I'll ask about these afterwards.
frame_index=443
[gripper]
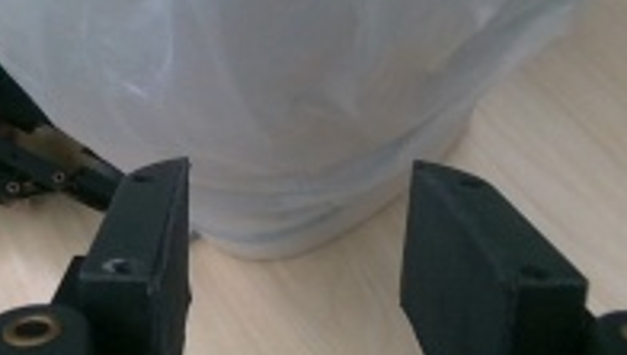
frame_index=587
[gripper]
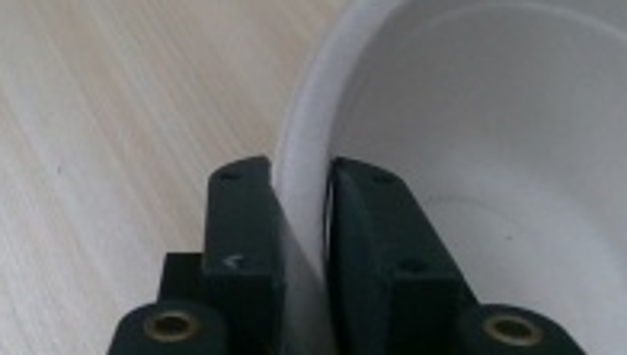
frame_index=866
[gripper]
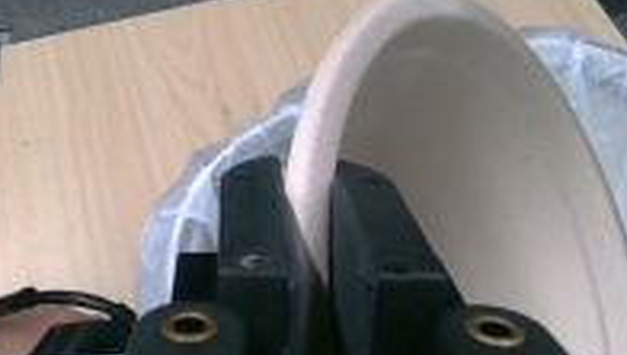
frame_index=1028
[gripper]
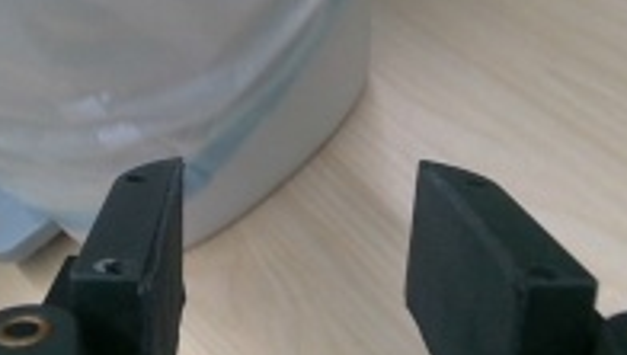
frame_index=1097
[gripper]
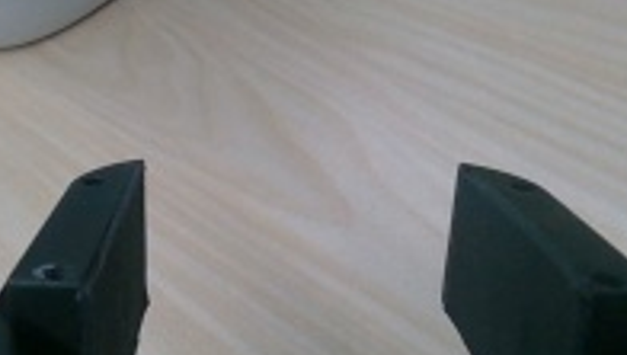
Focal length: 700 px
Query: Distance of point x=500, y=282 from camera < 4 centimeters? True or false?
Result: False
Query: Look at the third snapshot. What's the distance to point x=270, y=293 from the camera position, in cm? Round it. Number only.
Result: 8
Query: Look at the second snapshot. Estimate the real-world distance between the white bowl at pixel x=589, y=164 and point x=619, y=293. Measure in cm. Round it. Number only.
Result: 3
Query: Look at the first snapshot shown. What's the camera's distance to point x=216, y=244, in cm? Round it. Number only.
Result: 35
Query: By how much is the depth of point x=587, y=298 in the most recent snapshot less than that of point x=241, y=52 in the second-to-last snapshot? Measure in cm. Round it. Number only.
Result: 14
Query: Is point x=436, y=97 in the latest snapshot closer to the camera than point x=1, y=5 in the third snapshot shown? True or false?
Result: True
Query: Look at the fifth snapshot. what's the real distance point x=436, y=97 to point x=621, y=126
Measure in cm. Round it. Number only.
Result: 5
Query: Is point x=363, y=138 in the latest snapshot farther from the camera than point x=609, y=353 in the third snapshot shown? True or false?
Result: True
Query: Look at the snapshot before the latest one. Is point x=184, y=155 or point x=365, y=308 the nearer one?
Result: point x=184, y=155
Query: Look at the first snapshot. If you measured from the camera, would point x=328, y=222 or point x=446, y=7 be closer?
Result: point x=446, y=7
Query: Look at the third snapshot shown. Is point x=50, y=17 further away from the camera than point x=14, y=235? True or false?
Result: True
